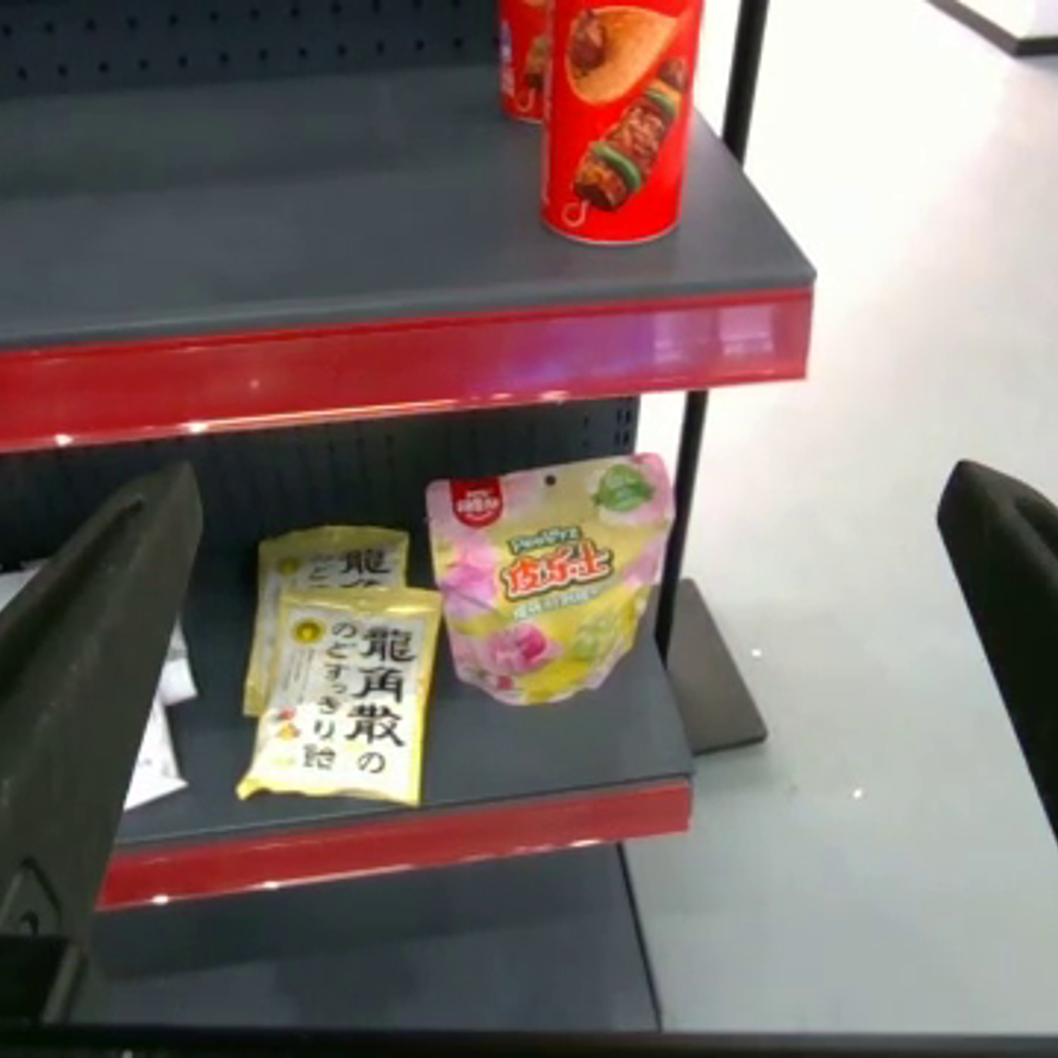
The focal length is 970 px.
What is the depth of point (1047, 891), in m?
1.226
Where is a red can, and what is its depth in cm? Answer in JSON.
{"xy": [627, 119], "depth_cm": 40.8}
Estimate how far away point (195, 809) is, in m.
0.714
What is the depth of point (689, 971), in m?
1.154
